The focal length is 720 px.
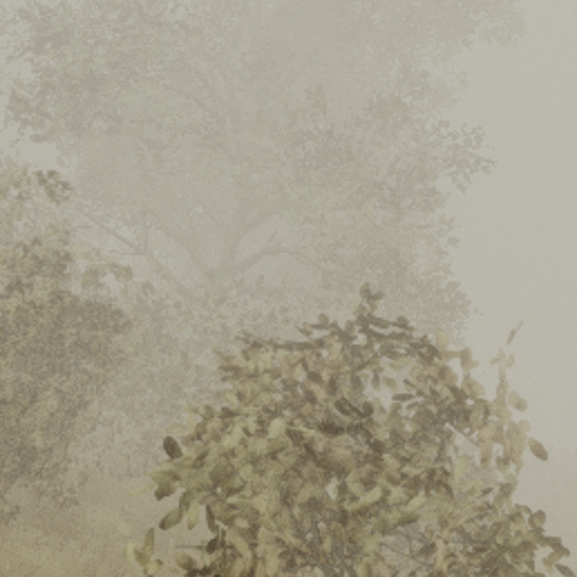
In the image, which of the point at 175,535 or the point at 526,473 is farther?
the point at 526,473

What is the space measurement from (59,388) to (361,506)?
5459mm

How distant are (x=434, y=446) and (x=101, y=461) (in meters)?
8.81

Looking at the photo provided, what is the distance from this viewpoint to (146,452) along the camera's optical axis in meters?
13.8

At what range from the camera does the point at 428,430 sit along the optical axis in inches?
260

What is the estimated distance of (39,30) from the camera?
12851 mm

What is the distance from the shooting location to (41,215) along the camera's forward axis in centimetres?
1681

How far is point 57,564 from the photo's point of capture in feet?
27.3

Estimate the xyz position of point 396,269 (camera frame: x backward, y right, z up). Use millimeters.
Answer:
(-13114, 2027, 400)

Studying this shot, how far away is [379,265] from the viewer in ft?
44.1

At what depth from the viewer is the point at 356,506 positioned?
523 cm

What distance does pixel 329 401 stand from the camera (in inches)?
252

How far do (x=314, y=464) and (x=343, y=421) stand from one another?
76 centimetres

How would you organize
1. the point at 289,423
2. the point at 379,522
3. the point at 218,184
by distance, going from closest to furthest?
the point at 379,522
the point at 289,423
the point at 218,184

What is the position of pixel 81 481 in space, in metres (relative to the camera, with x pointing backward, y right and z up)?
(-9.82, -2.58, -2.37)

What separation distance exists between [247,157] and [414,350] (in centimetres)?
1149

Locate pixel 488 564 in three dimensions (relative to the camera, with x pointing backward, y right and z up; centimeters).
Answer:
(-585, 159, -212)

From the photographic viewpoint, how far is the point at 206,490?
5866 millimetres

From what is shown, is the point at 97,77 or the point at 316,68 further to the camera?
the point at 316,68

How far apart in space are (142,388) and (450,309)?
20.2 feet

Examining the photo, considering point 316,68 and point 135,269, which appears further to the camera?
point 135,269

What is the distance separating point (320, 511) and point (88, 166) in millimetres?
14648

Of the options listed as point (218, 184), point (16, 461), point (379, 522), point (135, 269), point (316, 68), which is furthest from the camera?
point (135, 269)
